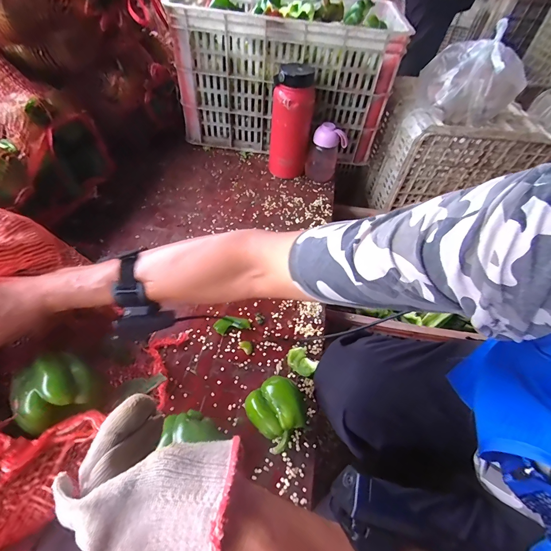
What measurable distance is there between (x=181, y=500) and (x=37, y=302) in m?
0.273

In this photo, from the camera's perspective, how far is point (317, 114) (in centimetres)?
70.9

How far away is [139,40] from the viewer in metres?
0.688

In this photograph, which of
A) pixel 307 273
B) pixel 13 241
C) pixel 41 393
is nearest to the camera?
pixel 307 273

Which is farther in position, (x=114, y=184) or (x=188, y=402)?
(x=114, y=184)

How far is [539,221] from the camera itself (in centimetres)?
16.4

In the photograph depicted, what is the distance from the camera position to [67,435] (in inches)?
12.90

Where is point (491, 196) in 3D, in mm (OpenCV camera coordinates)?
(133, -49, 186)

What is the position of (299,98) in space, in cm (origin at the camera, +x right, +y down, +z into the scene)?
(4.8, -35.3, 60.3)

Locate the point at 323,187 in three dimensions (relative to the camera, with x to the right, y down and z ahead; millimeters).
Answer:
(116, -216, 741)

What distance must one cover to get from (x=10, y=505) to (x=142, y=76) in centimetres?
77.4

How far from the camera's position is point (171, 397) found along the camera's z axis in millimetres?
415

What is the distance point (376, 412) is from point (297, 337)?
163 millimetres

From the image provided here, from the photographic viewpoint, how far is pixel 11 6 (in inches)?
18.44

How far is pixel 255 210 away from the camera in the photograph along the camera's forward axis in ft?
2.198

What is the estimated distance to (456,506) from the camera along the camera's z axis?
330mm

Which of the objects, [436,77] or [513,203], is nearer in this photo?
[513,203]

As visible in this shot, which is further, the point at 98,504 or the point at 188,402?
the point at 188,402

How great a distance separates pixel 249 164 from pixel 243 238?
0.512 m

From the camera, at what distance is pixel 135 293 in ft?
1.138

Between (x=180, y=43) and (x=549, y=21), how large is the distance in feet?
6.418

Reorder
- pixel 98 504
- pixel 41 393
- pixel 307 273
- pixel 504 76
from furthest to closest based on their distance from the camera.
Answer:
pixel 504 76 > pixel 41 393 > pixel 307 273 > pixel 98 504

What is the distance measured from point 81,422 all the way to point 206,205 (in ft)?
1.508
